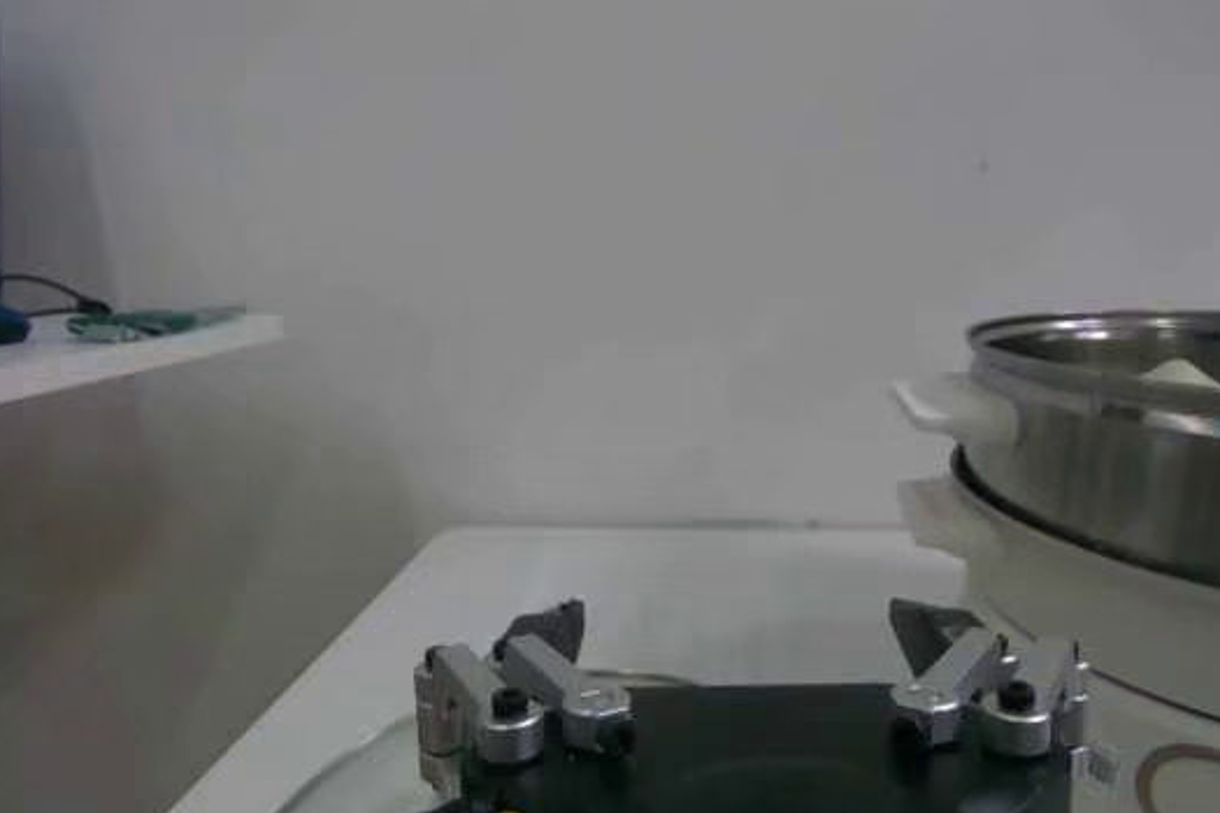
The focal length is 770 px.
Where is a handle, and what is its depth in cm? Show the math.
Pixel: (953, 407)
Endpoints: (902, 408), (1016, 408)
Apparent size = 1016 - 902 = 114 px
Actual size ≈ 5.1 cm
Depth = focal length * actual size / apparent size = 770 * 5.1 / 114 = 34.4 cm
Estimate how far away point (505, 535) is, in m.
0.703
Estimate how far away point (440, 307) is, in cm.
69.1
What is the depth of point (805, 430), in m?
0.699
